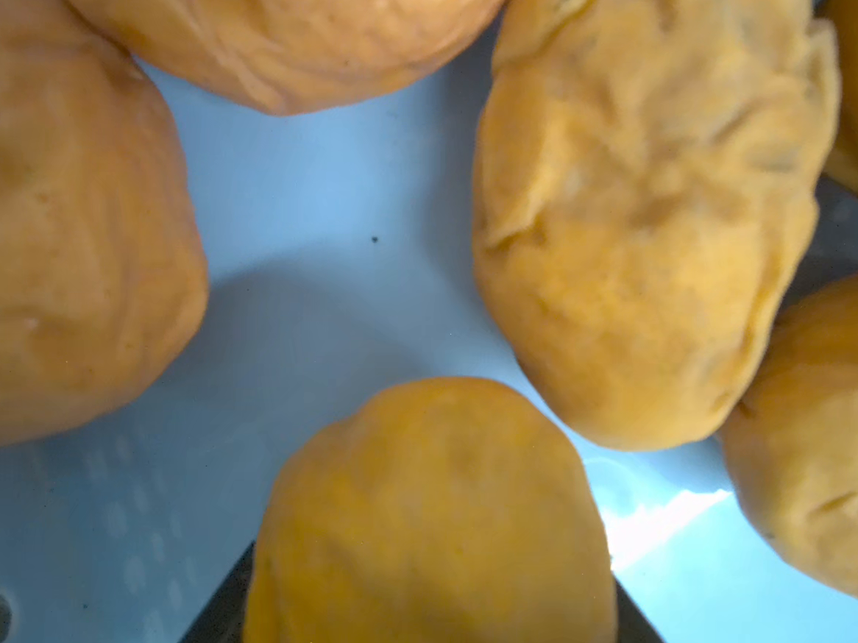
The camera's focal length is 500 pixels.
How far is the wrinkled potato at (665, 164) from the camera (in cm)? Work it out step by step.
True size ≈ 4.8 cm
Edges: (480, 127), (812, 194)
Size in pixels = √((812 − 480)² + (194 − 127)²) = 339 px
Depth = focal length × true size ÷ size in pixels = 500 × 4.8 ÷ 339 = 7.1 cm
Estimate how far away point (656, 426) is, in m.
0.080
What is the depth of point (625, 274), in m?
0.071
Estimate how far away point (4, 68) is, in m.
0.061
